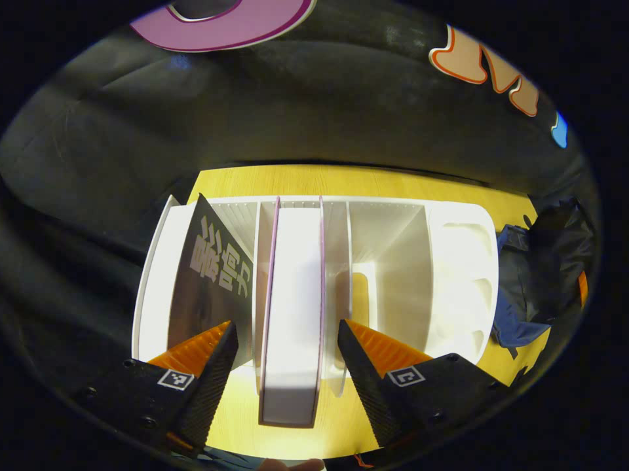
[request] Where along the depth axis is the white bookshelf near <457, 275>, counting from the camera?
A: 18 cm
B: 8 cm
[reply] A
[request] Is the dark book near <211, 275> in excess of 19 cm from the lens?
A: No
B: Yes
[reply] A
[request] Which has the larger depth value, the pink-edged book near <293, 294> or the point at <379, 160>?
A: the pink-edged book near <293, 294>
B: the point at <379, 160>
[reply] B
[request] The point at <290, 316> closer than 7 cm to the lens?
A: No
B: Yes
[reply] A
